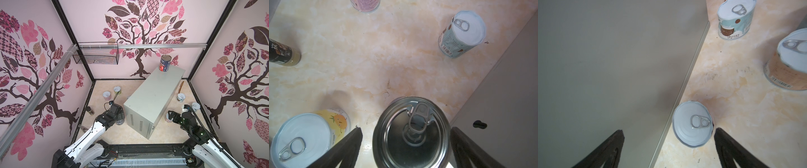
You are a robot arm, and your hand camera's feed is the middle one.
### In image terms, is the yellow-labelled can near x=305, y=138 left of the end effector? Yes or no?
Yes.

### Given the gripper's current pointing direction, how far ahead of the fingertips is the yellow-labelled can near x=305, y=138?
Close to 0.025m.

